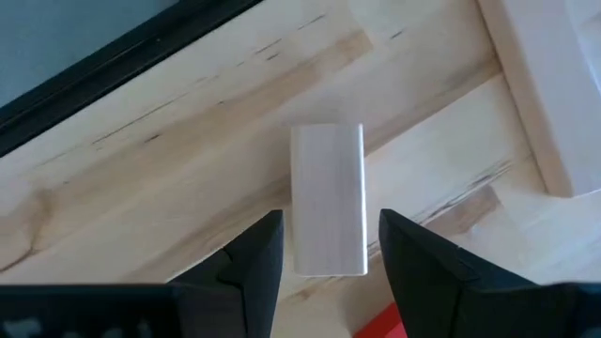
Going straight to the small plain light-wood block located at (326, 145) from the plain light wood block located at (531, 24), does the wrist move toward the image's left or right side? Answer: left
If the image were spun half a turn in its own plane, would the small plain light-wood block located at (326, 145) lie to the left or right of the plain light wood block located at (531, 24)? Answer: right
